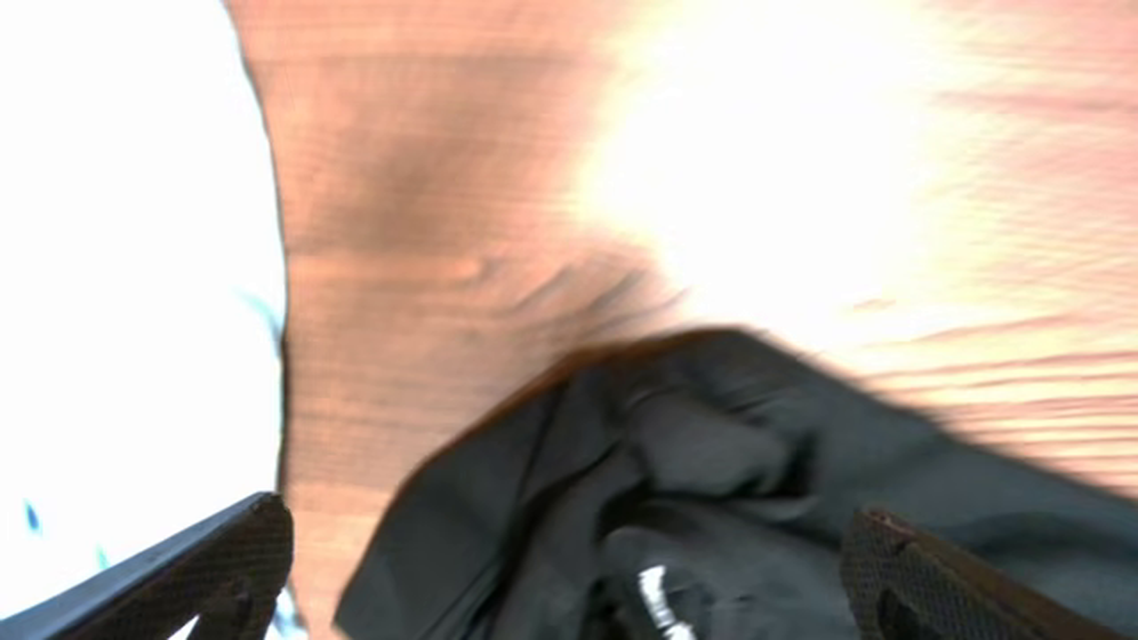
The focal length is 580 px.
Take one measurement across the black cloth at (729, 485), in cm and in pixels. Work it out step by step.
Physical span: about 32.4 cm
Edges: (406, 485), (1078, 485)
Apparent span = 1078 - 406 = 672 px
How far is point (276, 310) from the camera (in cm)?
26.6
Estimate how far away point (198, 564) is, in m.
0.072
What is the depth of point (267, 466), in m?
0.268
